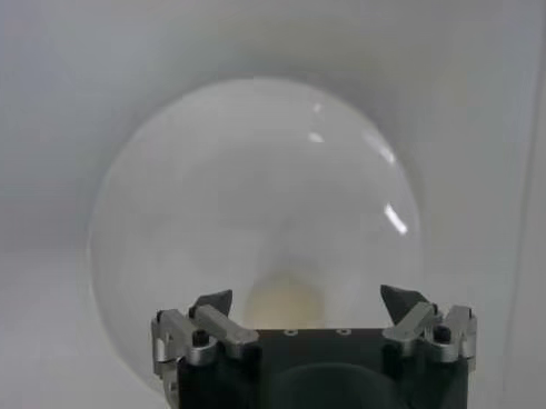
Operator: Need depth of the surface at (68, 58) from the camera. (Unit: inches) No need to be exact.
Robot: 12
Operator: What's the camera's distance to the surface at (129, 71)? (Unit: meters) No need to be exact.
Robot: 0.33
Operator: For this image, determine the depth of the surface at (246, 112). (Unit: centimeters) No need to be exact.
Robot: 33
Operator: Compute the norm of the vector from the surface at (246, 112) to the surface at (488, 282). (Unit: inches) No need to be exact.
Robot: 14
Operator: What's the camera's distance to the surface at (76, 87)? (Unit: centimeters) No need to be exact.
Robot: 32
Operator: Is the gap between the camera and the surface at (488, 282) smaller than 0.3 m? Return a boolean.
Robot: false
